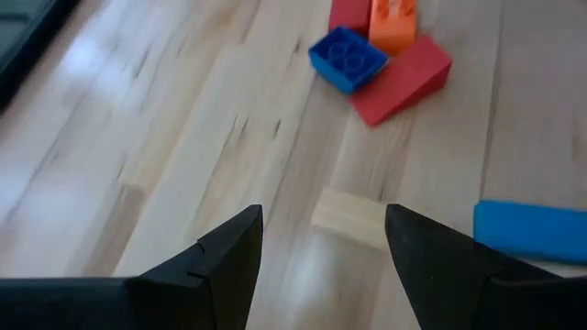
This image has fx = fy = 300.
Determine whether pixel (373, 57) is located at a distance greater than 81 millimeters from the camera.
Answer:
Yep.
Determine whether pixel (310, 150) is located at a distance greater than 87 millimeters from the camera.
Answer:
Yep.
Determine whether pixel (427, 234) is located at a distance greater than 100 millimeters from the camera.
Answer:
Nope.
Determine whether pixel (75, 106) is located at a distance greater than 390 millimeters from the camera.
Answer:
Nope.
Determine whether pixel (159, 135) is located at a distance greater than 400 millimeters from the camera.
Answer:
Nope.
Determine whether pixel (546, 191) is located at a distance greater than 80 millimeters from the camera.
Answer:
Yep.
